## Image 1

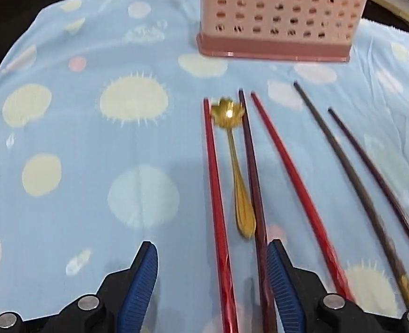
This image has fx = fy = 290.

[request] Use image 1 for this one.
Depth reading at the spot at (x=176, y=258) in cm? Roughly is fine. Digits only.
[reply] 17
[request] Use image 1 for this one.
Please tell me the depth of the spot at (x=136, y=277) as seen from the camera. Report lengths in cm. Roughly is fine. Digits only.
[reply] 9
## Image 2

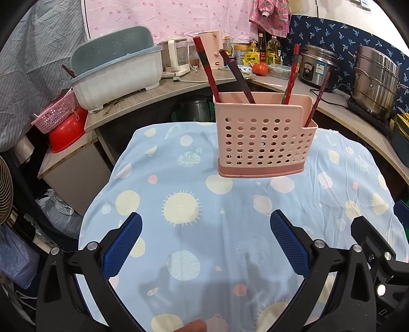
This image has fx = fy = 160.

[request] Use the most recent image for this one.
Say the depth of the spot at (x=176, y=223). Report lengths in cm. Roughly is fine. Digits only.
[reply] 24
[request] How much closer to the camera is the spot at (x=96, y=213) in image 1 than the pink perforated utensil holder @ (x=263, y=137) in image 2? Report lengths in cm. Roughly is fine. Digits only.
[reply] 6
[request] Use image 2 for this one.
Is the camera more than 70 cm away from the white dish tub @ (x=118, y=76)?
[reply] nope
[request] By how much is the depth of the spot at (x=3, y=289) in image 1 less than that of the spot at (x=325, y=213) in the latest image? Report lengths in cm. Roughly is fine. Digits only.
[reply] 8
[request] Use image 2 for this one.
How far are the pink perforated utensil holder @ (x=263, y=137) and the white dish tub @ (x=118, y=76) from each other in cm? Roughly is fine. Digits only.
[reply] 57
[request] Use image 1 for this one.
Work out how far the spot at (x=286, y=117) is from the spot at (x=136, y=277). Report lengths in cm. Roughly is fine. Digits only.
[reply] 19
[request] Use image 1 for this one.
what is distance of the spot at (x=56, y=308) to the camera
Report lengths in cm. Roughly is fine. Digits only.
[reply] 14
